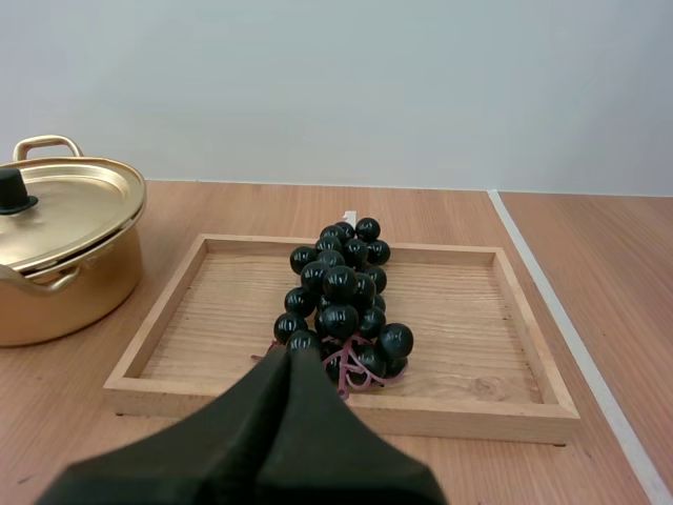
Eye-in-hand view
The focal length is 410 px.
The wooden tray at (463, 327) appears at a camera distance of 291 millimetres.
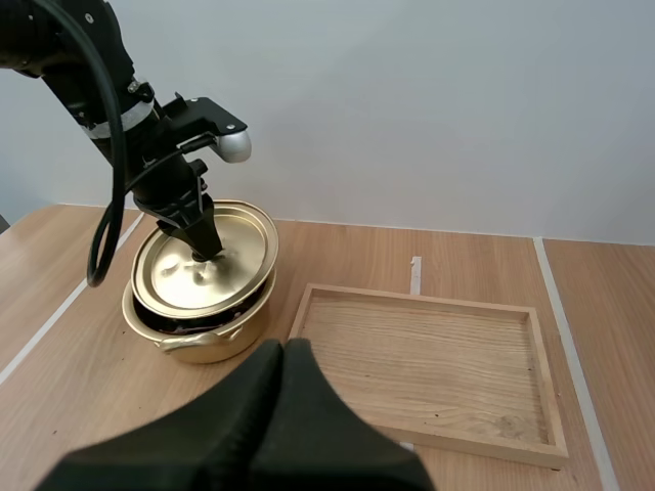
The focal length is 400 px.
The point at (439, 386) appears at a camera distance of 393 millimetres.
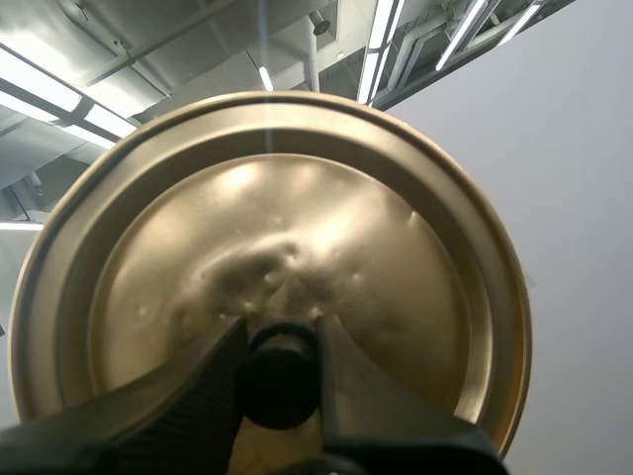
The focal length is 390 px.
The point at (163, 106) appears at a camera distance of 2309 millimetres.
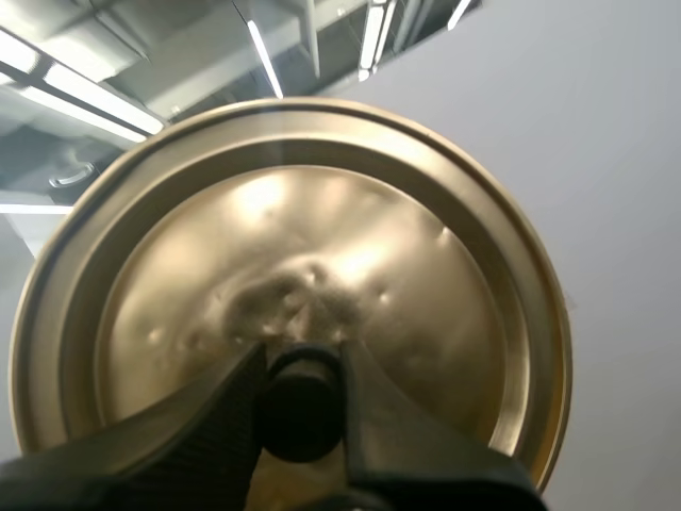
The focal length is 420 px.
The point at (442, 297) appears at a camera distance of 139 millimetres.
